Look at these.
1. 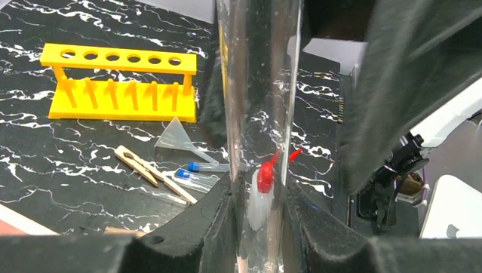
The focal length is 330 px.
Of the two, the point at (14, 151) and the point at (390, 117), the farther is the point at (14, 151).
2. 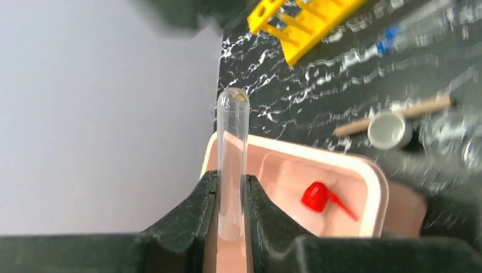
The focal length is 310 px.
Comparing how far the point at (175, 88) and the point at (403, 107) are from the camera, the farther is the point at (175, 88).
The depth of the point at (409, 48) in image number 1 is 82 millimeters.
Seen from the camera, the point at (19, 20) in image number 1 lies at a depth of 662 millimeters.
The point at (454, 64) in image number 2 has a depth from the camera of 358 millimeters.
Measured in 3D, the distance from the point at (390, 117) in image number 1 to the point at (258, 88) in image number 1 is 39 millimeters.
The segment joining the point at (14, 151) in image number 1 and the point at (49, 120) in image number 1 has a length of 70 millimeters.
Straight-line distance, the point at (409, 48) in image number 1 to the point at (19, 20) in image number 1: 777 millimeters.
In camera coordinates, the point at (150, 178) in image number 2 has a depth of 678 millimeters.
